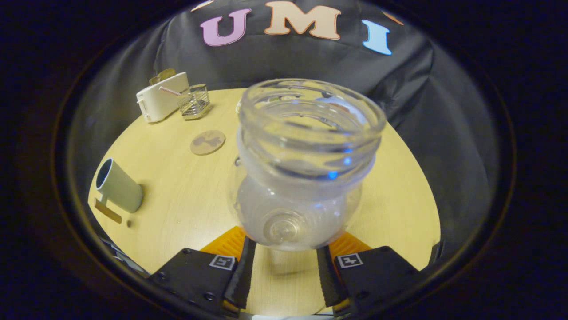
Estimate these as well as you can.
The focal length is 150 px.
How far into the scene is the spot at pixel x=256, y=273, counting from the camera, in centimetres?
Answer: ~13.5 cm
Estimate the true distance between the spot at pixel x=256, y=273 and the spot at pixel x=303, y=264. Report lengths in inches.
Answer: ~2.5 in
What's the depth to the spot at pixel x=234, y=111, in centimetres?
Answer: ~37.9 cm
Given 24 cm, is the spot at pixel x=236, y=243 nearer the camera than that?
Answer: yes
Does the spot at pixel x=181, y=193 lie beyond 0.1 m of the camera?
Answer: yes
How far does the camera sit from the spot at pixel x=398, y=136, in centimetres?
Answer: ~35.3 cm
